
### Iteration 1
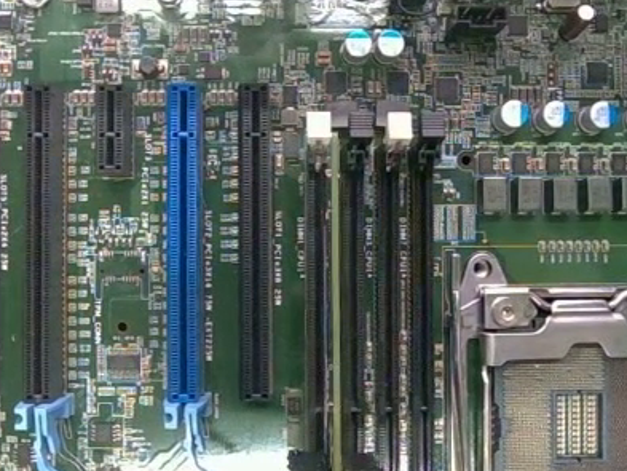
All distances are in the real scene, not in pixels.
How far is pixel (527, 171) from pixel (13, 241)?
6.1 inches
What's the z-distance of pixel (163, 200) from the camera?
7.3 inches

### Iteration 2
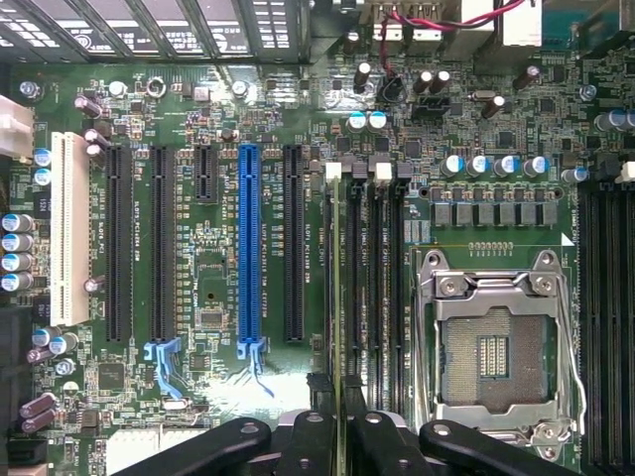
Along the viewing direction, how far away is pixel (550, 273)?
7.4 inches
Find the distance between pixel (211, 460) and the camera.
3.2 inches

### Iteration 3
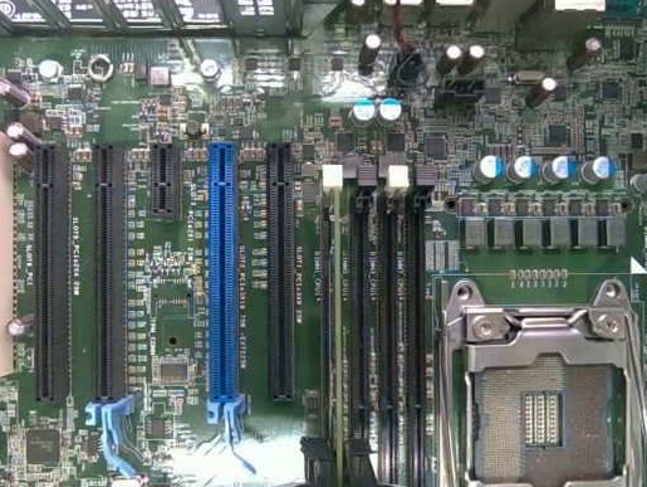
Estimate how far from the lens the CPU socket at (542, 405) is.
7.0 inches
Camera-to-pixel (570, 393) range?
7.0 inches

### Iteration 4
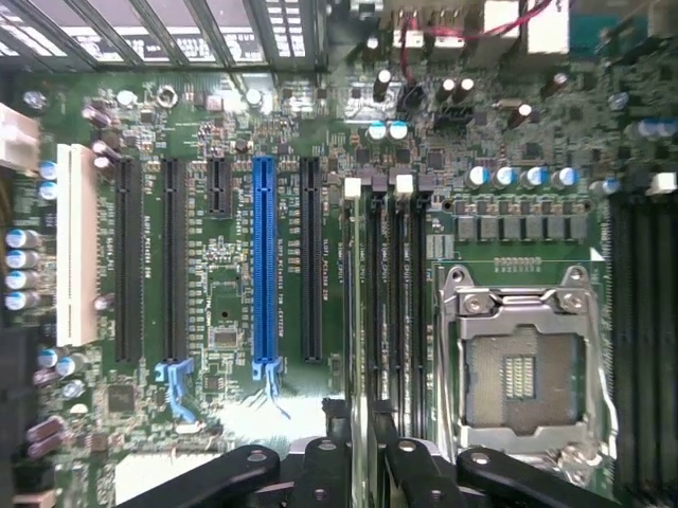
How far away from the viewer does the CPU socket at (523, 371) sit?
7.5 inches
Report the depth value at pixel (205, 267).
7.5 inches
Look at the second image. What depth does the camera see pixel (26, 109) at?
7.1 inches
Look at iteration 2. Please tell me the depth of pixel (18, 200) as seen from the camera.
7.2 inches
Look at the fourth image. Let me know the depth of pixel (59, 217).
6.8 inches
